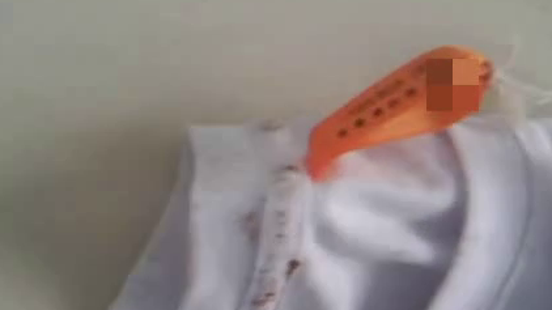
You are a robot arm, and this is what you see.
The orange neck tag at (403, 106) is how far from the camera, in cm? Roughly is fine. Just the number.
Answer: 15
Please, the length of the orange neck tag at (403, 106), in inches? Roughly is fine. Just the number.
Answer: 2
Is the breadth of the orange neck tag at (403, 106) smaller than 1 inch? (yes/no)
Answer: yes
